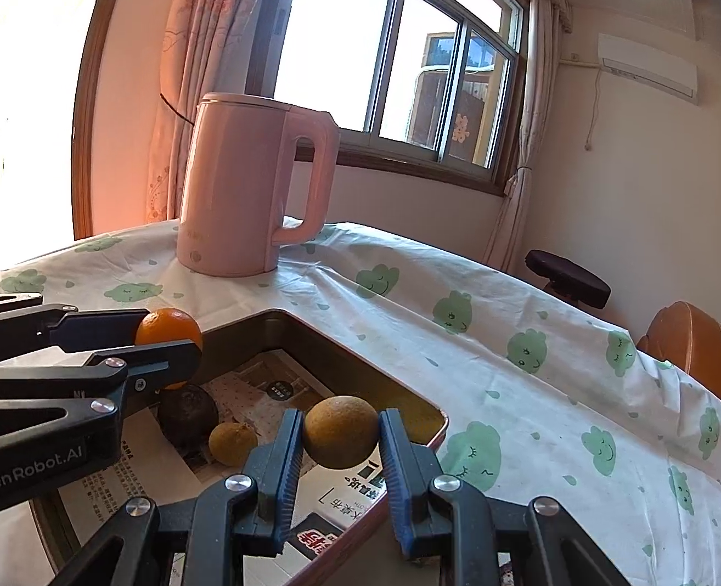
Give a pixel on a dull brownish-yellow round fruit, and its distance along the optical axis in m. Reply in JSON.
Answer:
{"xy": [341, 432], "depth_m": 0.100}

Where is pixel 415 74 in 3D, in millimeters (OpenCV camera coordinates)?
(285, -1093, 1410)

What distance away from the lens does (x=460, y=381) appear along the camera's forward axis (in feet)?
0.895

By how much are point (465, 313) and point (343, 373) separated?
0.618 feet

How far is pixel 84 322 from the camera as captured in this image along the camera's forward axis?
0.113m

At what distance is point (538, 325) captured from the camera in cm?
32.9

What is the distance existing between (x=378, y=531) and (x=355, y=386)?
9.5 cm

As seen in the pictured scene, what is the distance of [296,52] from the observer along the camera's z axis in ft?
3.308

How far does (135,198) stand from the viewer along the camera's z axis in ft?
2.701

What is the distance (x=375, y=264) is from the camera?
1.323ft

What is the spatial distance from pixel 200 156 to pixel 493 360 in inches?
15.12

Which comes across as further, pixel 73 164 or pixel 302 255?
pixel 73 164

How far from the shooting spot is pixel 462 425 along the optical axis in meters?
0.224

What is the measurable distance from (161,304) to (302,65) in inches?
45.88

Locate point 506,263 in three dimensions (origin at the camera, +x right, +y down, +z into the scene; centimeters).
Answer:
(101.0, -22.5, 217.7)

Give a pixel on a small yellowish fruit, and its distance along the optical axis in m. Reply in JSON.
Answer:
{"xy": [231, 443], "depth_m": 0.151}

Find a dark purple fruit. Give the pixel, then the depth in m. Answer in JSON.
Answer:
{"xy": [187, 412], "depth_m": 0.160}

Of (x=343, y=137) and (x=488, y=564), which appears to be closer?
(x=488, y=564)

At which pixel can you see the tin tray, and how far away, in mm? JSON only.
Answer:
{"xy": [280, 320], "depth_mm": 239}

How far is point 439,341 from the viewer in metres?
0.326

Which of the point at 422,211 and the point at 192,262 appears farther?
the point at 422,211
